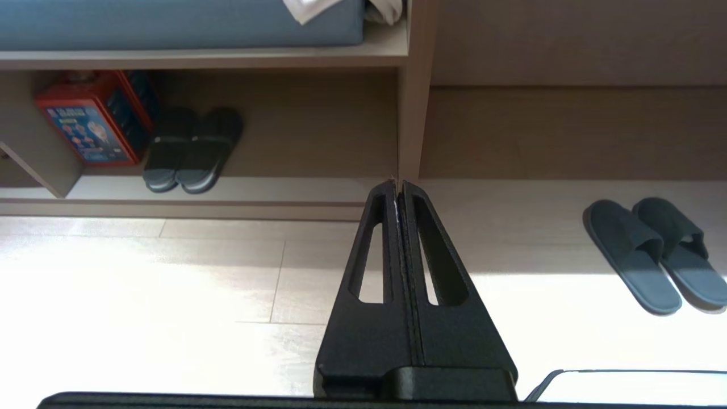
Side to side, the width of the slipper located at (629, 243) is about 4 inches.
